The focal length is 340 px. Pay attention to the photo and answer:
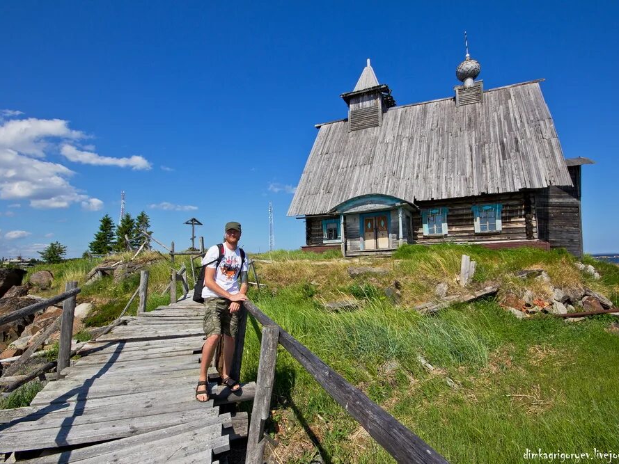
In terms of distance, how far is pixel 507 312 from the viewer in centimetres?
837

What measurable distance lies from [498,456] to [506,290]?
6.51m

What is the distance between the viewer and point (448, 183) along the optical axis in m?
16.1

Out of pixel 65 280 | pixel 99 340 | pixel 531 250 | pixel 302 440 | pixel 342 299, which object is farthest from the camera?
pixel 65 280

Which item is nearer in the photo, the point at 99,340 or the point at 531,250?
the point at 99,340

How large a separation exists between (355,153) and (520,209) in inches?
367

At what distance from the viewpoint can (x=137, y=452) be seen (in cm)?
317

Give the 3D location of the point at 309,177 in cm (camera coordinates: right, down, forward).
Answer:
(3, -327, 2036)

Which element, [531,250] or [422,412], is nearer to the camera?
[422,412]

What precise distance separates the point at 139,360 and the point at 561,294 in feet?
34.0

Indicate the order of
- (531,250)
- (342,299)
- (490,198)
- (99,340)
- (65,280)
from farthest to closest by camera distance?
(65,280) → (490,198) → (531,250) → (342,299) → (99,340)

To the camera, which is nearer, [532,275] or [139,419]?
[139,419]

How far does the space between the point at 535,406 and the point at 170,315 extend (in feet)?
27.0

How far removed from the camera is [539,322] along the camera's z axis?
26.0 ft

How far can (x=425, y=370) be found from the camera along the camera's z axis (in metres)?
6.08

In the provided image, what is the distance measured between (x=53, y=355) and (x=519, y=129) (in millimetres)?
20206

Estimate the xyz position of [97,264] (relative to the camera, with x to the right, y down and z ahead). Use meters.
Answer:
(-11.80, 1.83, 19.50)

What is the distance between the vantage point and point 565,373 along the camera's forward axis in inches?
216

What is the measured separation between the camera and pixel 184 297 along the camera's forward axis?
12821 millimetres

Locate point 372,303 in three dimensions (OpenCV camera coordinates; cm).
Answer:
(167, 189, 887)

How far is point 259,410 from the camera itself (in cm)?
346

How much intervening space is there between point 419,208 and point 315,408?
1343 cm

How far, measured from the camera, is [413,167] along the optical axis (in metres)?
17.7
